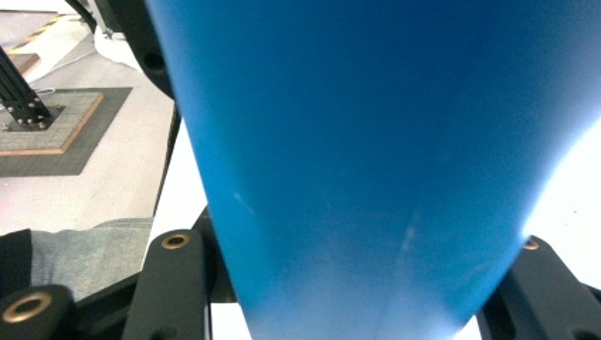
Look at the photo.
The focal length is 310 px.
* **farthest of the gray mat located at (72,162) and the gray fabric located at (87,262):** the gray mat
